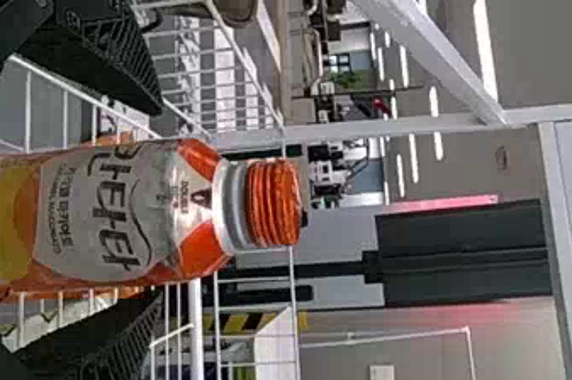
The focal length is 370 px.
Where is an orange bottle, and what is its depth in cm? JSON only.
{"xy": [134, 216], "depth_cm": 13.4}
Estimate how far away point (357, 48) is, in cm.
932.7
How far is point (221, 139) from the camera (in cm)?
38.1
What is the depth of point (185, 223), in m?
0.136
